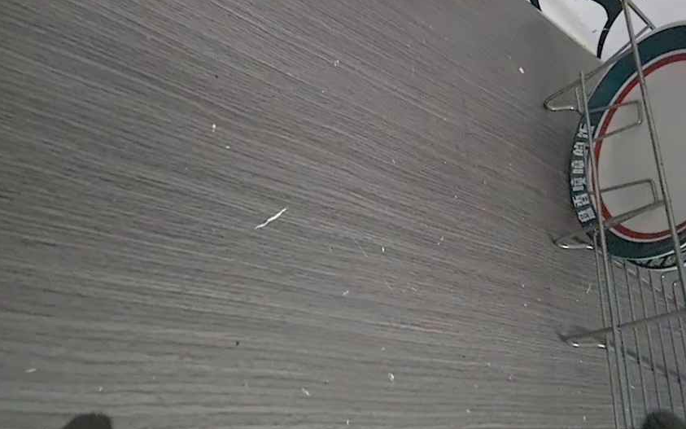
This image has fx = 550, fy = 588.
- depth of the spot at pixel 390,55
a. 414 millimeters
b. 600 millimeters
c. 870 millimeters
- a. 414 millimeters
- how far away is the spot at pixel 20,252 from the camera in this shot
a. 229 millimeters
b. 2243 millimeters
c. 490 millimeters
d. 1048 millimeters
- a. 229 millimeters
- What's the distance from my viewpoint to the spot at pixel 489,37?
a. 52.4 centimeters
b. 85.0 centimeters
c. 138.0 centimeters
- a. 52.4 centimeters
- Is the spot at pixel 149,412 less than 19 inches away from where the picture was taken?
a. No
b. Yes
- b. Yes
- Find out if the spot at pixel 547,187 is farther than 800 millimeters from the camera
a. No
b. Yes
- a. No
